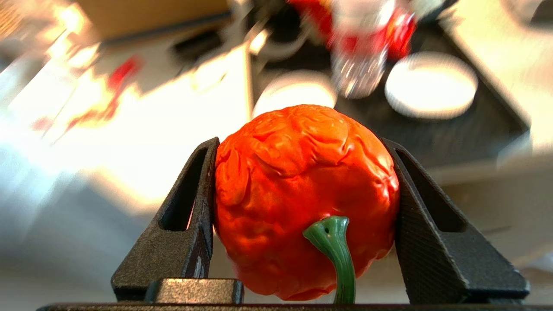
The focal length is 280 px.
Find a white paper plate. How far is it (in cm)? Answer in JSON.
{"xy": [430, 87], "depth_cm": 36.4}
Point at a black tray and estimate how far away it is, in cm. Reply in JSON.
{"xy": [463, 139], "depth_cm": 32.1}
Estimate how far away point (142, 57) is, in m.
0.56
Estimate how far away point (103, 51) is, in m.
0.60
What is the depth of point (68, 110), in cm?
52.8
